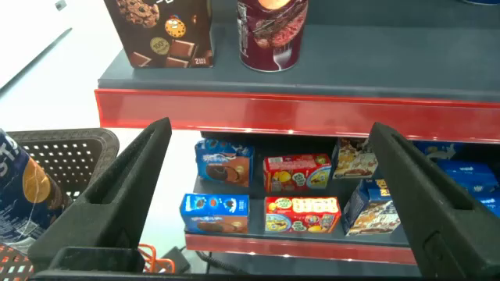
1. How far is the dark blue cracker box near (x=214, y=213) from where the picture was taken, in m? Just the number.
0.512
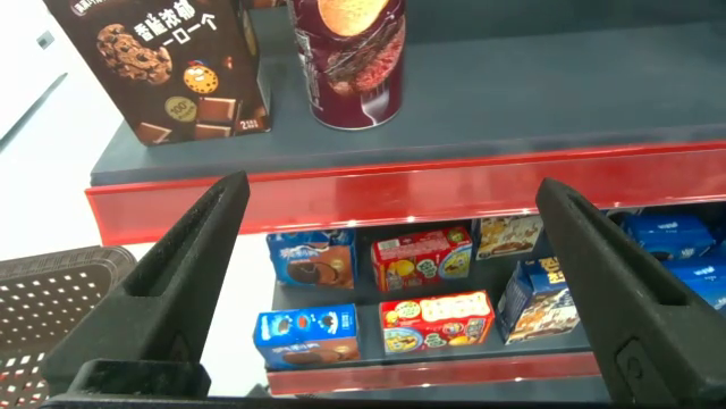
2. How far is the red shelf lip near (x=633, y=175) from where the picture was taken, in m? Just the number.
0.236
